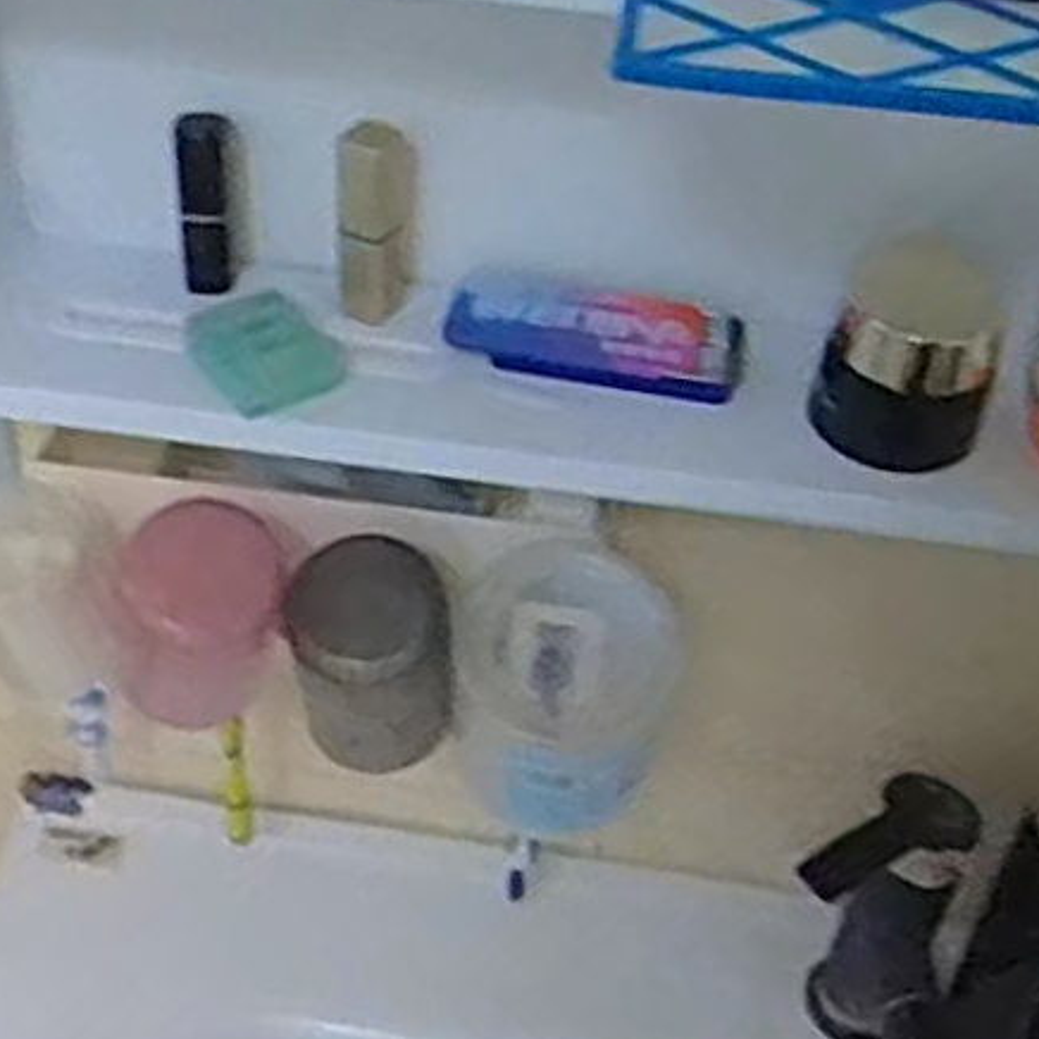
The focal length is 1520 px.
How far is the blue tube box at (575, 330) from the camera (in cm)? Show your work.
Edge pixels: (445, 313), (744, 361)
Actual size ≈ 11.5 cm
Size in pixels = sqrt((744 - 445)^2 + (361 - 313)^2) = 303 px
Distance = focal length * actual size / size in pixels = 1520 * 11.5 / 303 = 57.7 cm
